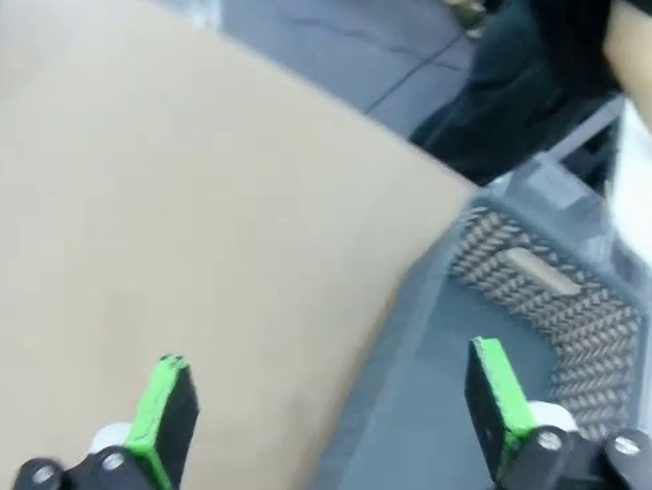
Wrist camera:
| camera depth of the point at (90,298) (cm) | 37.3 |
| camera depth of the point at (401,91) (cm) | 180.2 |
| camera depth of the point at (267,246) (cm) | 43.9 |
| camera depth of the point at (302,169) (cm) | 48.2 |
